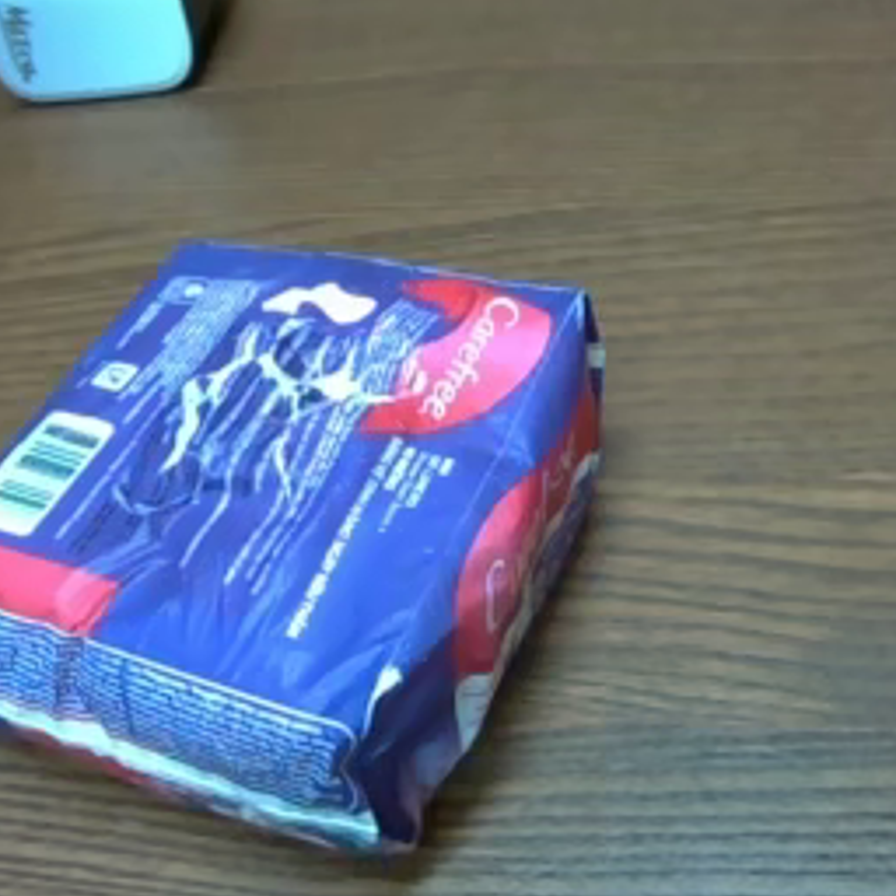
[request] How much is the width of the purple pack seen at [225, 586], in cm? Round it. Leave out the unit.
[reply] 12
